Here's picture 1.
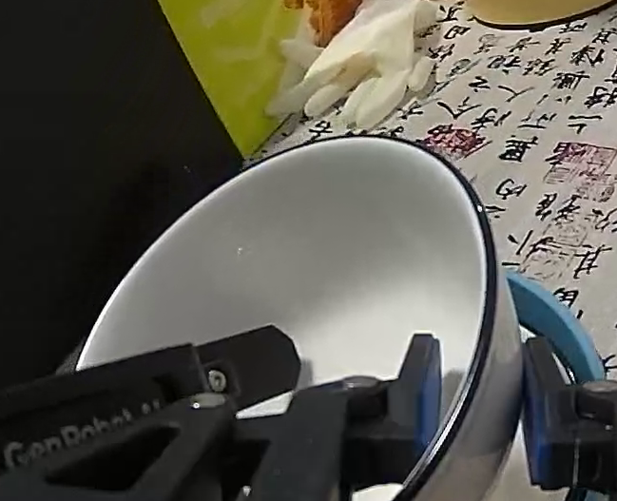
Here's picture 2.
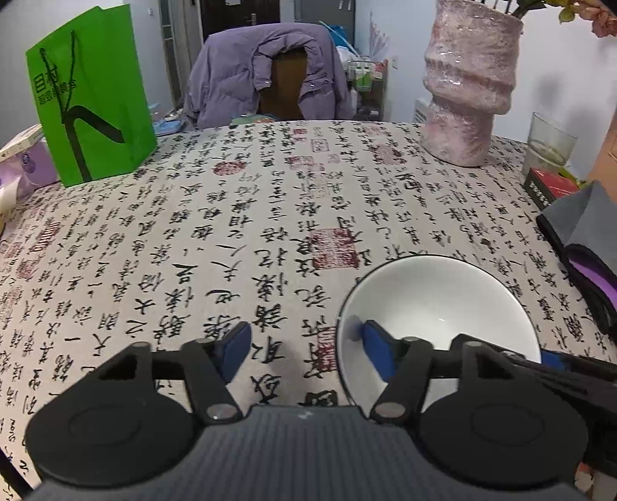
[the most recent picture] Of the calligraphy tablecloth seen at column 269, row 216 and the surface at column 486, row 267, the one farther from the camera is the calligraphy tablecloth seen at column 269, row 216.
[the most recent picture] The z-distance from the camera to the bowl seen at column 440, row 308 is six inches.
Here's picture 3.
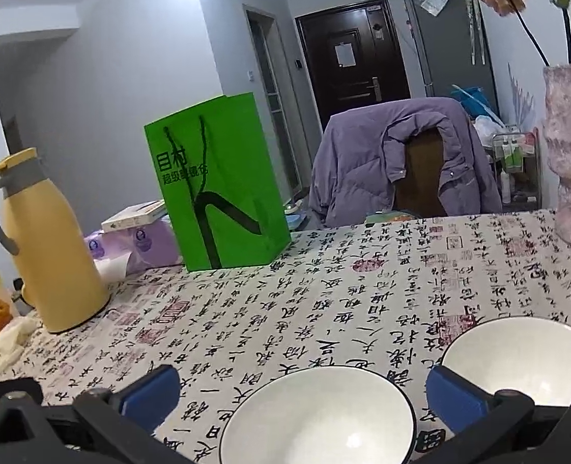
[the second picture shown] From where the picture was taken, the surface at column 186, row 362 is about three inches away.
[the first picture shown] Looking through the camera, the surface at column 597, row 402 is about four inches away.
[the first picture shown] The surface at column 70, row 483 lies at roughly three inches from the camera.
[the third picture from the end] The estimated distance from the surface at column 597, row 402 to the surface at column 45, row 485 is three inches.
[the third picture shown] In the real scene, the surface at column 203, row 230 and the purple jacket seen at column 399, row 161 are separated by twenty-eight inches, point to point.
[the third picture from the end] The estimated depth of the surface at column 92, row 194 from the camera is seventeen inches.
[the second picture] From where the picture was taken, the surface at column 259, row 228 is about eleven inches away.
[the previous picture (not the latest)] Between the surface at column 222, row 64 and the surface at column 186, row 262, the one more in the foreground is the surface at column 186, row 262.
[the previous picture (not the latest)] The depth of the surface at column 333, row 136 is seventeen inches.
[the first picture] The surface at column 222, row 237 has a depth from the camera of seven inches.
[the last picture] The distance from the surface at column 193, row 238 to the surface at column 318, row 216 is twenty-eight inches.
